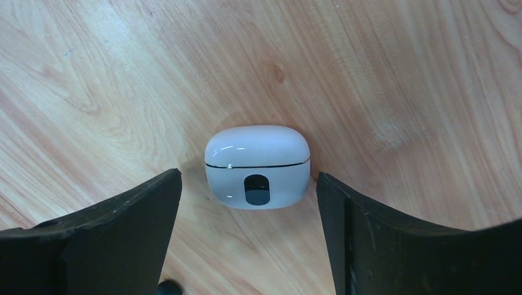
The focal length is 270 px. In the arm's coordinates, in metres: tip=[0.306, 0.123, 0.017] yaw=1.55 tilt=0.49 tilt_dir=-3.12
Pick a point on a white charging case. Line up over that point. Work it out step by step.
White charging case: pixel (256, 155)
Where the gripper would land: (247, 177)
Offset right in the picture ≈ 0.006 m
Offset up in the picture ≈ 0.023 m
Picture right, in the arm's axes = (cos(yaw), sin(yaw)) = (cos(1.55), sin(1.55)) = (0.021, 1.000)
Picture up, in the arm's axes = (-sin(yaw), cos(yaw)) = (-1.000, 0.021)
Move = offset right × picture right + offset up × picture up = 0.006 × (0.021, 1.000) + 0.023 × (-1.000, 0.021) = (-0.023, 0.006) m
Target = tip + move = (0.306, 0.123) + (-0.023, 0.006) = (0.283, 0.129) m
Distance to move = √((-0.023)² + 0.006²) = 0.024 m
Lined up before moving (within 0.02 m)? 0.024 ≥ 0.02, so no
